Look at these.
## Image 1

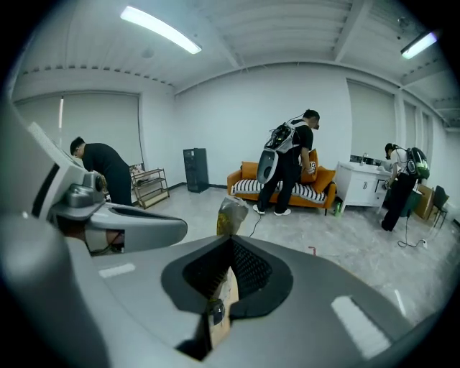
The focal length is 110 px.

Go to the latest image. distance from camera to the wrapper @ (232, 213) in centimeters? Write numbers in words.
Twelve centimetres

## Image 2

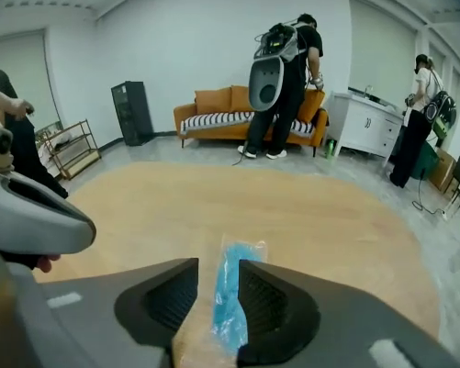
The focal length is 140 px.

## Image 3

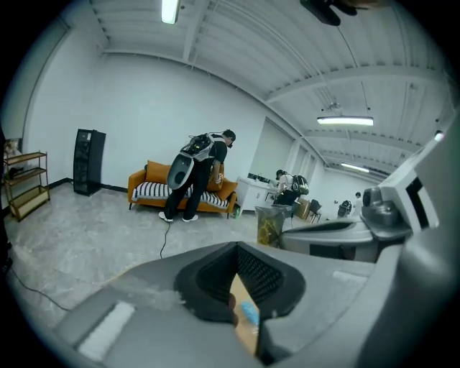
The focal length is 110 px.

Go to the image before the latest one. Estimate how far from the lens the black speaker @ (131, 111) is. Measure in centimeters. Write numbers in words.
One hundred seventy-three centimetres

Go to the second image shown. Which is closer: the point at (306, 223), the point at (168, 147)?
The point at (306, 223)

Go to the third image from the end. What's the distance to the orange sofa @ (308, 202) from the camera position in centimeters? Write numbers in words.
One hundred thirty-eight centimetres

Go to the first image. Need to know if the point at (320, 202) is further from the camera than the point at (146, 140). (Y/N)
N

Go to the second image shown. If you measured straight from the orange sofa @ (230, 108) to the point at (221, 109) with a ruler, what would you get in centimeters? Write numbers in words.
Twelve centimetres

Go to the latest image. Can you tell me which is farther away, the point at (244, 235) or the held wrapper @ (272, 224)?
The point at (244, 235)

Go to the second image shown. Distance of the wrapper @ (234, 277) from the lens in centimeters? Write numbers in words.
Fourteen centimetres

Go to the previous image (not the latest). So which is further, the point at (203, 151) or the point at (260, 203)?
The point at (203, 151)

